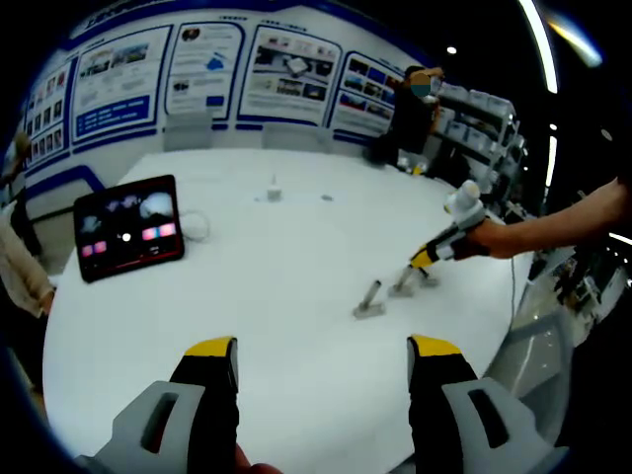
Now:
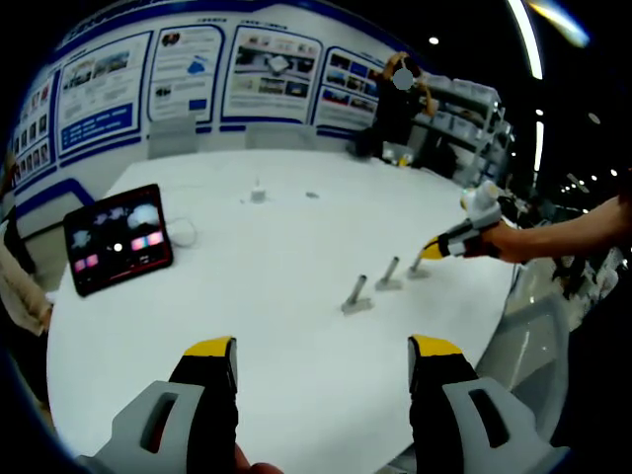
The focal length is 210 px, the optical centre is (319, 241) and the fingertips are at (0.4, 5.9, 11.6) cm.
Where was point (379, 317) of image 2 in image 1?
[390, 323]
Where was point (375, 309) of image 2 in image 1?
[387, 315]
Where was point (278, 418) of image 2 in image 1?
[280, 418]
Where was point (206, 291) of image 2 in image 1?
[215, 287]
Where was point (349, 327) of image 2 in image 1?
[358, 331]
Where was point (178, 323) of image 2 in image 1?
[184, 317]
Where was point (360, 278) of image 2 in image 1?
[375, 284]
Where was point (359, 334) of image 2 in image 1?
[369, 339]
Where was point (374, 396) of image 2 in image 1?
[379, 400]
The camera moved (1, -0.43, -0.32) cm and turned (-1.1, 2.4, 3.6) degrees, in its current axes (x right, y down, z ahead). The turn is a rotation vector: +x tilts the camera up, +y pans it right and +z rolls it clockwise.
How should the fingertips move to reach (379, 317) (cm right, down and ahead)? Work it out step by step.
In image 1: (390, 323)
Lens distortion: small
With the camera's turn undone = (390, 323) rotated by (1.1, -2.4, -3.6) degrees = (385, 313)
Disparity in x = 385 - 379 = 6 px, too small to triangulate
Depth: about 30.6 cm
Right of the camera: about 9.4 cm
Down from the camera: about 12.0 cm
From the fingertips = (right, down, depth) - fingertips = (9.4, 12.0, 30.6) - (0.4, 5.9, 11.6) = (9.0, 6.1, 19.0) cm
Between the fingers? no
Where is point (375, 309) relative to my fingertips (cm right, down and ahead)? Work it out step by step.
In image 1: (387, 315)
Lens distortion: small
With the camera's turn undone = (387, 315) rotated by (1.1, -2.4, -3.6) degrees = (381, 306)
Disparity in x = 381 - 375 = 6 px, too small to triangulate
Depth: about 31.9 cm
Right of the camera: about 9.1 cm
Down from the camera: about 11.0 cm
From the fingertips = (right, down, depth) - fingertips = (9.1, 11.0, 31.9) - (0.4, 5.9, 11.6) = (8.7, 5.1, 20.3) cm
Between the fingers? no
